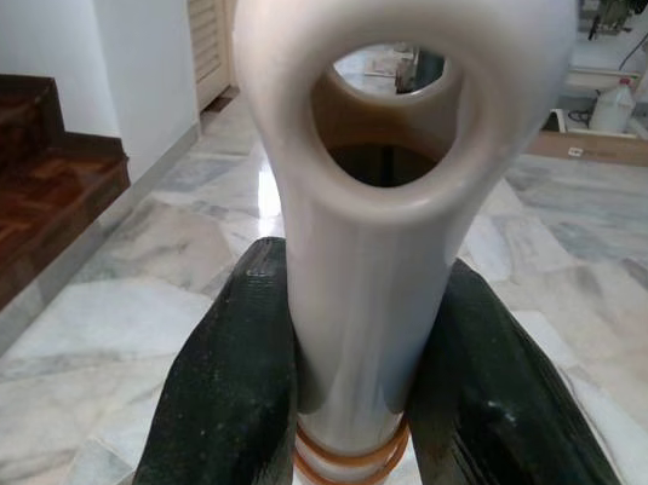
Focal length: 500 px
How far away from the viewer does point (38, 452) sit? roughly 0.859 metres
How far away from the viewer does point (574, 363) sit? roughly 1.077 metres
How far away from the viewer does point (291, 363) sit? roughly 0.067 metres
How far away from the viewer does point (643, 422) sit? roughly 0.967 metres
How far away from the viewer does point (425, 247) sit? roughly 0.056 metres
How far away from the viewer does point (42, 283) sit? roughly 1.108 metres
